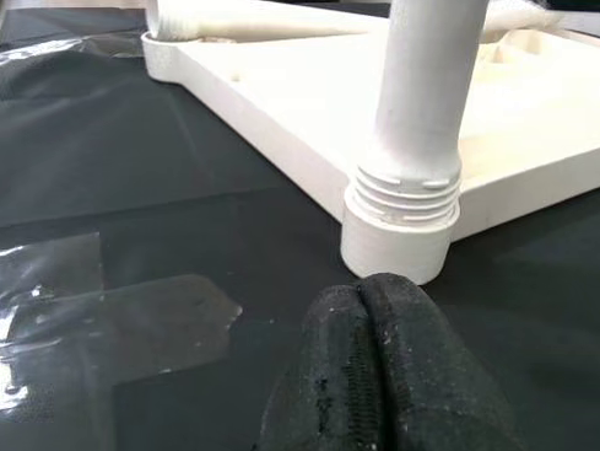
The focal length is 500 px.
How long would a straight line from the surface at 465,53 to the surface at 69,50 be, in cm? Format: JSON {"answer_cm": 41.1}
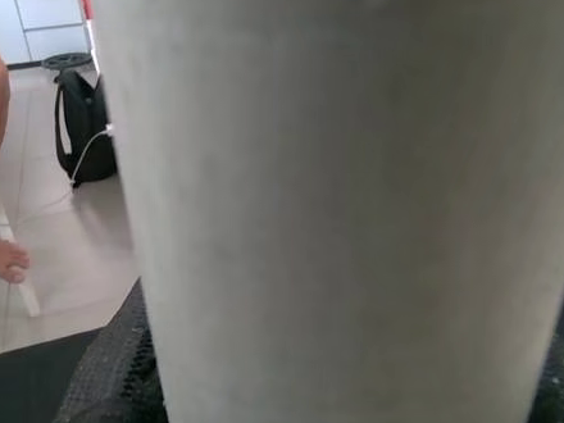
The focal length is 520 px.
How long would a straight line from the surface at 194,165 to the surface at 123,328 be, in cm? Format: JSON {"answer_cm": 3.4}
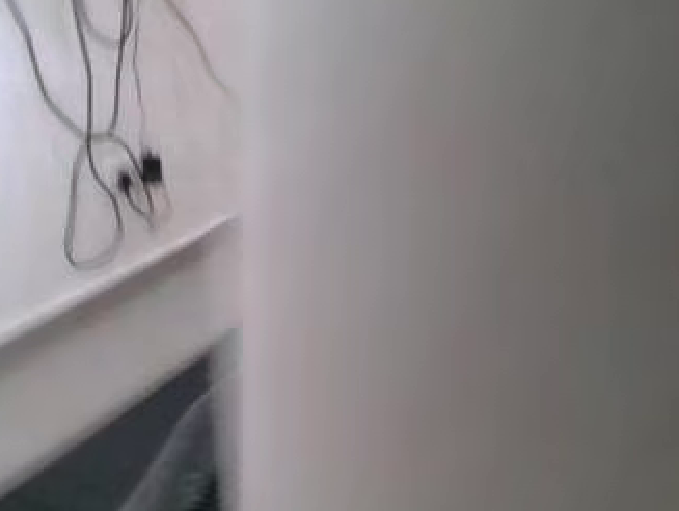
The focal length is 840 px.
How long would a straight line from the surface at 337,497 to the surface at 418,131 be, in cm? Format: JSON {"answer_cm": 2.6}
